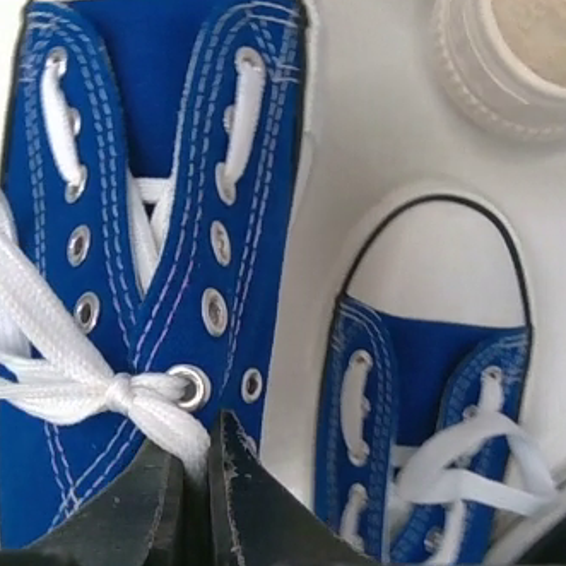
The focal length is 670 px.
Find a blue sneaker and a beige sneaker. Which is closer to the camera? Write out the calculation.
Blue sneaker: pixel (419, 433), depth ≈ 24.9 cm
Beige sneaker: pixel (565, 14), depth ≈ 19.7 cm
Comparison: 19.7 < 24.9
Answer: beige sneaker
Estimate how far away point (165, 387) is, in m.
0.13
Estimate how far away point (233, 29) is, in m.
0.15
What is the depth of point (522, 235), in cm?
28.9
